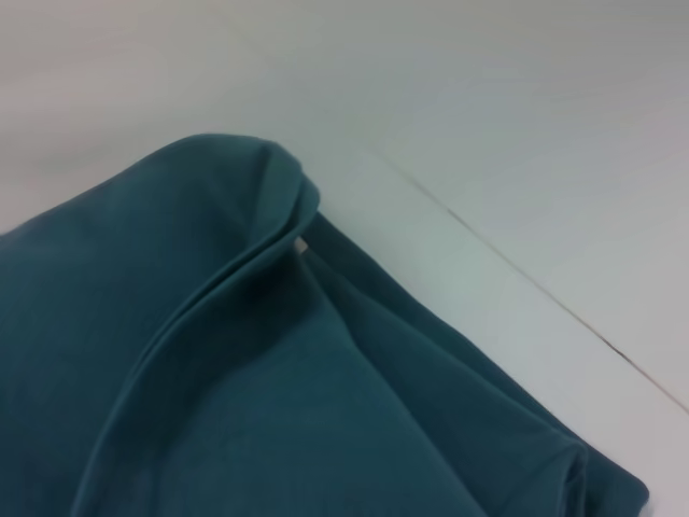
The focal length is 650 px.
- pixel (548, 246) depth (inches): 14.9
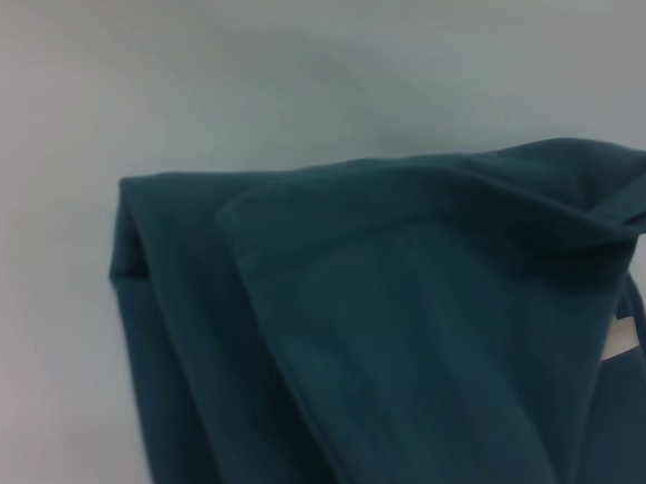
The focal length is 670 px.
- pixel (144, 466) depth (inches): 7.8
